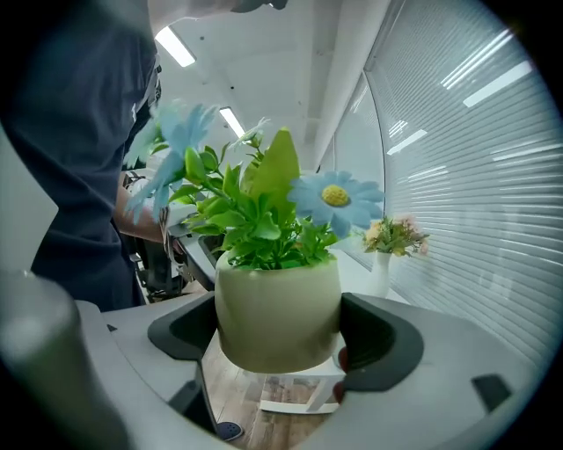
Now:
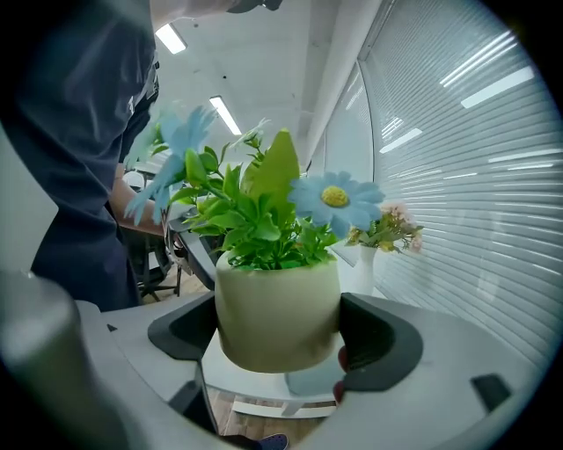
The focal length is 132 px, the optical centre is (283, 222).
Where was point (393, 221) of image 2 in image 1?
[404, 231]
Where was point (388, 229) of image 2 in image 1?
[400, 238]
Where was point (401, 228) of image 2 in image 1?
[411, 237]
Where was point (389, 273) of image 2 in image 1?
[402, 275]
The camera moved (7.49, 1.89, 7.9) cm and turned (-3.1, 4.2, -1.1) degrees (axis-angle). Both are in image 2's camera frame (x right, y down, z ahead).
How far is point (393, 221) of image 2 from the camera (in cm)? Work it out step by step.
Match in image 1: (404, 231)
Lens distortion: too large to triangulate
Depth by eye: about 30.5 cm
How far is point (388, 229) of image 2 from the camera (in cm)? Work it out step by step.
Match in image 1: (400, 238)
Lens distortion: too large to triangulate
Depth by eye: about 31.1 cm
